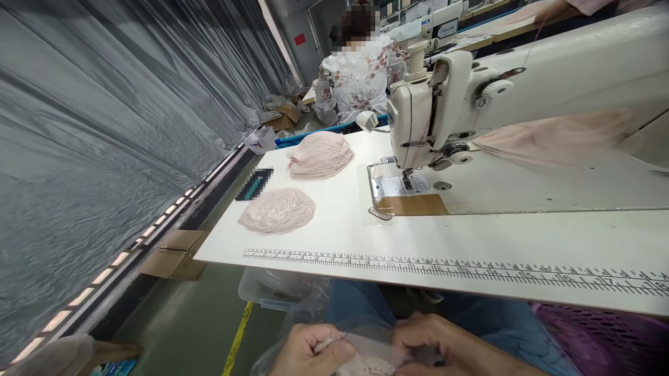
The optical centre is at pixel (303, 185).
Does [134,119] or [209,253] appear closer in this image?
[209,253]

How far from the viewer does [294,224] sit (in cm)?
32.0

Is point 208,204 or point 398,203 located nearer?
point 398,203

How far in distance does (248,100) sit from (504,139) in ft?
10.640

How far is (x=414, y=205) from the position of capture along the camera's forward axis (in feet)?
0.921

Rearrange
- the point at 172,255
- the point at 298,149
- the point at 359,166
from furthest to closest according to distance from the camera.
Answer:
the point at 172,255, the point at 298,149, the point at 359,166

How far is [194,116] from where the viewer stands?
6.151 feet

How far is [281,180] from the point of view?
0.480 m

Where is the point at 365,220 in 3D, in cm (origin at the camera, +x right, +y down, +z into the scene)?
(10.9, 8.1, 28.7)

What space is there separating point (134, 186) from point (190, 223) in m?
0.628

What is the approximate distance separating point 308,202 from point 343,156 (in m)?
0.185

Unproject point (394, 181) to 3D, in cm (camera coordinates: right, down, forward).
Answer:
(18.7, -1.3, 33.5)

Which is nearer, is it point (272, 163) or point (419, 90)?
point (419, 90)

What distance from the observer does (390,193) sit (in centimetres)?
31.5

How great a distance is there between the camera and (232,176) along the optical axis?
2249mm

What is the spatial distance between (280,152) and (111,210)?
165.7 cm

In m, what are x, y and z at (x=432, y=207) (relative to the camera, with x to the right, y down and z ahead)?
(0.211, 0.047, 0.267)

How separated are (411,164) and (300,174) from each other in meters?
0.265

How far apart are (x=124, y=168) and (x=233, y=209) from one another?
1.531 metres

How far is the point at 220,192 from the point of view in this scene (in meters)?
2.079

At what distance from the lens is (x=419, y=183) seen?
308 mm

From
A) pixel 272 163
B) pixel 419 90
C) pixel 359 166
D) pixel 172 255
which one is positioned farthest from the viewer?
pixel 172 255

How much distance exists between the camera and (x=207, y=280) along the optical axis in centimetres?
151.2
